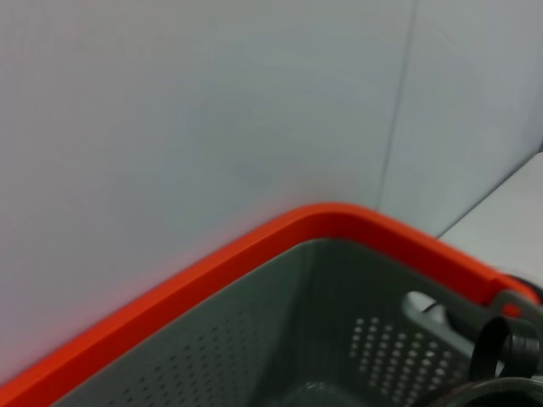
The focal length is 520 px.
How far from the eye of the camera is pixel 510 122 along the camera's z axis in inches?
21.72

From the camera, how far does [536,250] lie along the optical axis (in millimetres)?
557

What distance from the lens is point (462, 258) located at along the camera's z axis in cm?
29.1

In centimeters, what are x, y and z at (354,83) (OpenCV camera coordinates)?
(5.2, -7.3, 30.6)

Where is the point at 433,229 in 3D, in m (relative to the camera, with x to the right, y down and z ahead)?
(0.175, 0.023, 0.544)

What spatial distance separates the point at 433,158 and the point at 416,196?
37 mm

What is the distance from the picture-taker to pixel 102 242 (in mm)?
235

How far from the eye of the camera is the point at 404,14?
12.16 inches

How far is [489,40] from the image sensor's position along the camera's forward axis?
413 mm

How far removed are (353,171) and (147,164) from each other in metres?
0.17

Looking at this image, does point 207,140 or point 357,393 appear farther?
point 357,393

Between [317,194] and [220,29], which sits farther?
[317,194]

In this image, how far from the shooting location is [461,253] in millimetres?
294

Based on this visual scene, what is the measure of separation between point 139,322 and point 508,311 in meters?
0.20

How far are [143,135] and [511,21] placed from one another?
34.7 centimetres

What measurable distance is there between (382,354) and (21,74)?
29.9 cm

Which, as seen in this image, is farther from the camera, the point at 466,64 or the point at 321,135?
the point at 466,64

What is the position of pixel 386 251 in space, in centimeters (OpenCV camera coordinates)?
(7.4, 2.7, 31.9)

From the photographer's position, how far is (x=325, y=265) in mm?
343

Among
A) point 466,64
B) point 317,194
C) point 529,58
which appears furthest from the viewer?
point 529,58

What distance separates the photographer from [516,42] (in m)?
0.46

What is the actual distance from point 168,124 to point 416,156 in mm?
254

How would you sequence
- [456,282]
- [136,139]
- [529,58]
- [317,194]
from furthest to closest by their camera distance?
1. [529,58]
2. [317,194]
3. [456,282]
4. [136,139]
